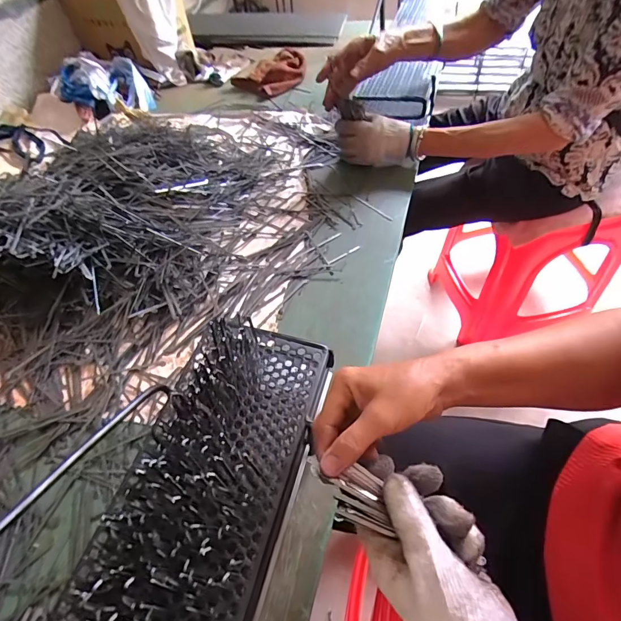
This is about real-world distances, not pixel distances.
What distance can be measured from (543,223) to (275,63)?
806 millimetres

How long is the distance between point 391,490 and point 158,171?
27.42 inches

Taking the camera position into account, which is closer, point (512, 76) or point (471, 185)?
point (471, 185)

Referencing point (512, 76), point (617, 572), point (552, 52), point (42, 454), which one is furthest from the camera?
point (512, 76)

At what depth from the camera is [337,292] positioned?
0.579 metres

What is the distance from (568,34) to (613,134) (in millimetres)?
195

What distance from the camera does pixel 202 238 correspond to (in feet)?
2.118

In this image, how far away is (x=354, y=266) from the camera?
607 millimetres

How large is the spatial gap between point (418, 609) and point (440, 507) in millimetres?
64

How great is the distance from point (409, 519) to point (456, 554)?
3.6 centimetres

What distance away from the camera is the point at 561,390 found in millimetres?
334

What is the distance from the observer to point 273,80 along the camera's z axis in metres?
1.057

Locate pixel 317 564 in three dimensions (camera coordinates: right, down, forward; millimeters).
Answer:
(6, 244, 365)

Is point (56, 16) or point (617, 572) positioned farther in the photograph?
point (56, 16)

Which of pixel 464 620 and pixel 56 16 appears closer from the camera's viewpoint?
pixel 464 620

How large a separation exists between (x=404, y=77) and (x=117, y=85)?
789 mm

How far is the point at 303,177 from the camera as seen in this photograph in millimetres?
759

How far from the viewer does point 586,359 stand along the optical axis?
32.9 cm

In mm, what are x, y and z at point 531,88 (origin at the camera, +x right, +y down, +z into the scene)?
(440, -442, 759)

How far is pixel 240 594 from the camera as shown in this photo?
0.952 feet

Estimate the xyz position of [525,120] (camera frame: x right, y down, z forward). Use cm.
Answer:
(34.3, -30.3, 60.8)

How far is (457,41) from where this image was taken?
0.772m

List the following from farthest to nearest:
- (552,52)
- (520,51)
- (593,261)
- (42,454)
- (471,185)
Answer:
1. (520,51)
2. (593,261)
3. (471,185)
4. (552,52)
5. (42,454)
